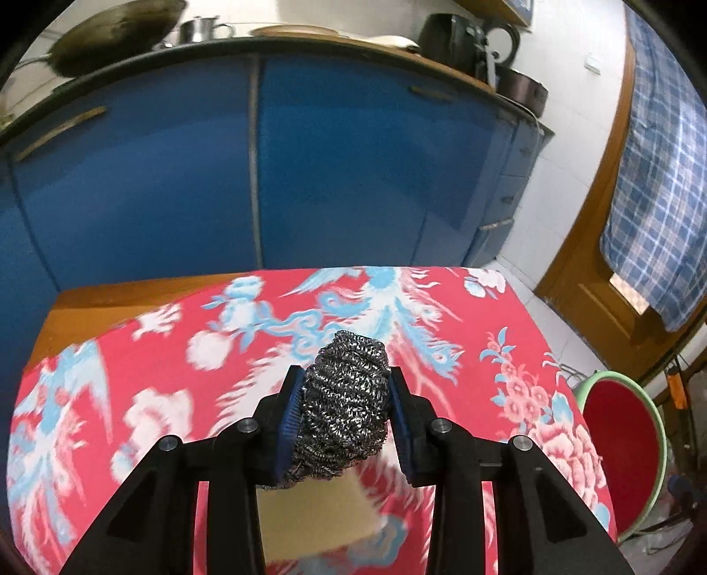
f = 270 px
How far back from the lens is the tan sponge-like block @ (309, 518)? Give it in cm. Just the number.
10.6

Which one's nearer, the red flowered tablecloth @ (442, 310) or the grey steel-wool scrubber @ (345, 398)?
grey steel-wool scrubber

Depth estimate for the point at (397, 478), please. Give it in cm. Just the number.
14.2

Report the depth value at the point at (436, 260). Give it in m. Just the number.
0.927

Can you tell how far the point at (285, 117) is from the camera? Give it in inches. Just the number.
13.2

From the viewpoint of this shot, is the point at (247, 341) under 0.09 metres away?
nope

